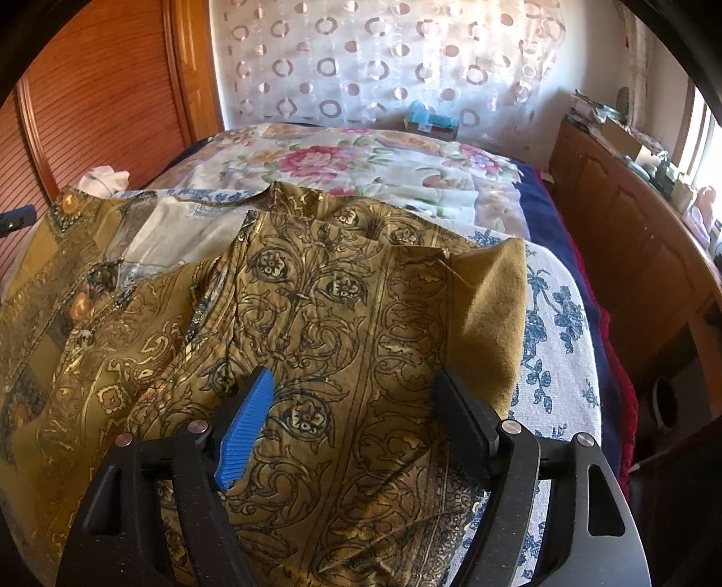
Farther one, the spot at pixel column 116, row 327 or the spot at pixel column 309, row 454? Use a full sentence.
Comparing the spot at pixel column 116, row 327 with the spot at pixel column 309, row 454, the object at greater depth is the spot at pixel column 116, row 327.
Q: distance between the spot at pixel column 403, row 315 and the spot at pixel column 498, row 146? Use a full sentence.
The 3D distance between the spot at pixel column 403, row 315 and the spot at pixel column 498, row 146 comes to 74.9 inches.
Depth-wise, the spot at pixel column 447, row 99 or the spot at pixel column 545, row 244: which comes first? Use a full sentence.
Between the spot at pixel column 447, row 99 and the spot at pixel column 545, row 244, the one that comes first in depth is the spot at pixel column 545, row 244.
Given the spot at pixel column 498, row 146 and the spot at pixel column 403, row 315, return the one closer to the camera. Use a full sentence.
Between the spot at pixel column 498, row 146 and the spot at pixel column 403, row 315, the one closer to the camera is the spot at pixel column 403, row 315.
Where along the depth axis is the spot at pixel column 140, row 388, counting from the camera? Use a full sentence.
The depth of the spot at pixel column 140, row 388 is 3.9 inches.
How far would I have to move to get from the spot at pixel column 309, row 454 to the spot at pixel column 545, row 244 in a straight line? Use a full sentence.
Between the spot at pixel column 309, row 454 and the spot at pixel column 545, row 244, the distance is 30.0 inches.
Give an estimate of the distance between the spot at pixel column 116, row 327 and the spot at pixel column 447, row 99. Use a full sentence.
From the spot at pixel column 116, row 327 to the spot at pixel column 447, row 99 it is 75.0 inches.
